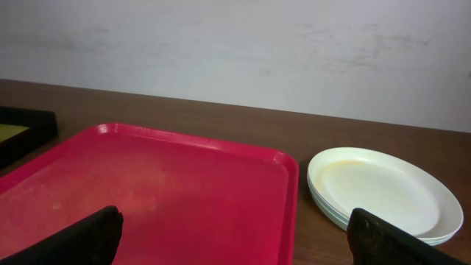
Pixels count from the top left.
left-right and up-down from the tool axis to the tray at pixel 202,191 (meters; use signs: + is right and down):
[-0.047, 0.155]
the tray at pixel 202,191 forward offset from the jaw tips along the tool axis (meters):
0.210
